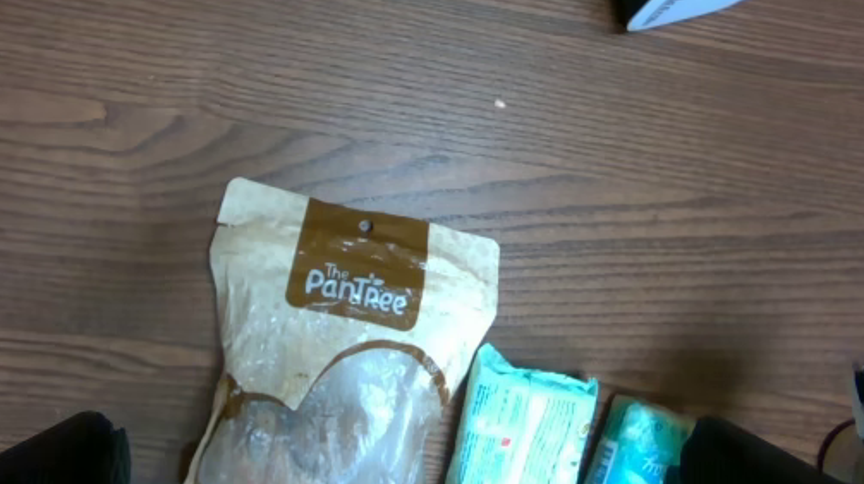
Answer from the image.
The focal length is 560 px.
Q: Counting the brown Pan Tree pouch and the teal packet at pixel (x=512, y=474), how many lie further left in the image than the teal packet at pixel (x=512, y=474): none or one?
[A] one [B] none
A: [A] one
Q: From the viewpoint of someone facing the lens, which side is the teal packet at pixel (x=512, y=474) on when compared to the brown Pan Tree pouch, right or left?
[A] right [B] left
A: [B] left
